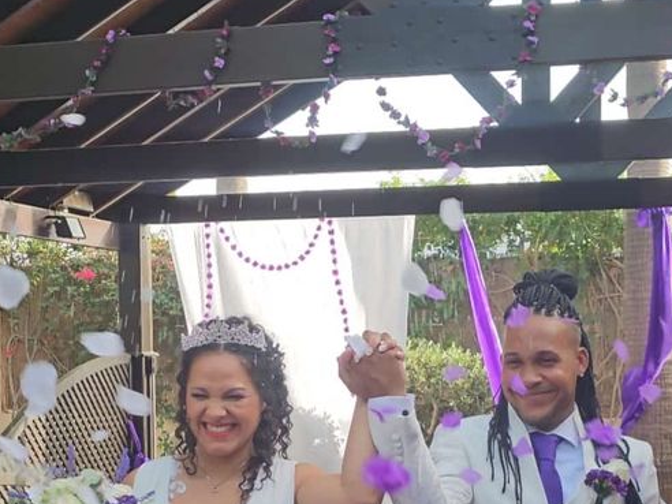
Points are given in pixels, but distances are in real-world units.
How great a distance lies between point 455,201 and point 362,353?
3.80 meters

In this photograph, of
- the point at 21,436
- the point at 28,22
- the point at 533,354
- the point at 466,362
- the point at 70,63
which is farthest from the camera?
the point at 466,362

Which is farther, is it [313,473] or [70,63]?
[70,63]

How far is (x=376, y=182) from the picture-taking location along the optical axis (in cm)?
924

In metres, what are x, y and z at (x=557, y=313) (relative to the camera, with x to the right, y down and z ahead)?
(0.46, 0.13, 2.27)

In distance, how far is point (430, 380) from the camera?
7490 millimetres

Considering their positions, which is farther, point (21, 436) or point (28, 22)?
point (21, 436)

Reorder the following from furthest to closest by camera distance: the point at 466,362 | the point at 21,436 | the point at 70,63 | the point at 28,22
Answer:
the point at 466,362 > the point at 21,436 > the point at 28,22 > the point at 70,63

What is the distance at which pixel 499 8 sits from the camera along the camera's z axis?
2.81m

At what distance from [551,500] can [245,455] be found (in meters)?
0.62

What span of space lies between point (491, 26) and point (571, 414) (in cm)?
107

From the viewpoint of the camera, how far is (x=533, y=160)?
4.35m

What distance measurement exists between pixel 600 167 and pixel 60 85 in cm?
312

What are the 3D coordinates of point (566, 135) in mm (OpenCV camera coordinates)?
(903, -455, 4254)

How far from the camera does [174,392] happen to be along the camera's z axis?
8.04 meters

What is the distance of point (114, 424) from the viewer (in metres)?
6.31

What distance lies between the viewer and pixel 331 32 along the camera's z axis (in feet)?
9.47

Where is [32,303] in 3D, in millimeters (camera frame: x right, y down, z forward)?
(-2522, 430, 9042)

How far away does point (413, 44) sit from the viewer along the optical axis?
2824 mm

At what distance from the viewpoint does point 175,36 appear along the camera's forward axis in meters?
3.02

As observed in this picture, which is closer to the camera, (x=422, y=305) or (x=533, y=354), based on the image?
(x=533, y=354)

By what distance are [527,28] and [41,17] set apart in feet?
6.87

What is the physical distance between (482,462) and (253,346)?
0.53m
